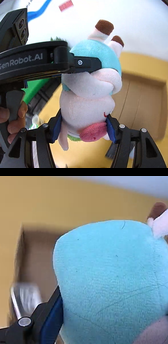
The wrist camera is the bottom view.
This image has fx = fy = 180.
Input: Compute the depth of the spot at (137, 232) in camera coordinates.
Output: 10.0 cm
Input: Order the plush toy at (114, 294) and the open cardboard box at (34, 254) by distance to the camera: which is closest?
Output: the plush toy
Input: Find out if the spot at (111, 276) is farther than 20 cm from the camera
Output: no
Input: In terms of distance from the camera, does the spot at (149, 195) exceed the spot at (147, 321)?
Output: yes
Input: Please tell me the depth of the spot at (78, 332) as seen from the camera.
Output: 10.1 cm
